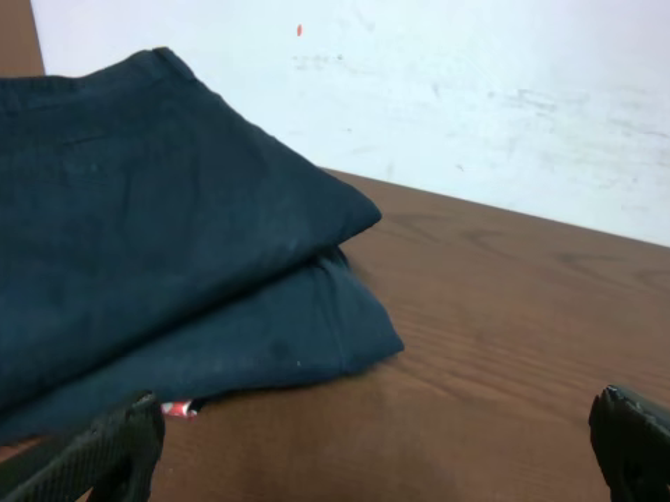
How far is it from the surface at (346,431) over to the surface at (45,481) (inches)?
Approximately 9.2 in.
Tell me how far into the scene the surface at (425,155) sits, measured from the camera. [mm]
Approximately 588 mm.
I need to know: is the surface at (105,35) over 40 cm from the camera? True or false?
True.
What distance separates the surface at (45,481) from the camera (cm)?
Approximately 6.7 cm.
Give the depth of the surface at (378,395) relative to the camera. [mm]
Approximately 308 mm.
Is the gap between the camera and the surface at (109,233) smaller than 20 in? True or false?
True.
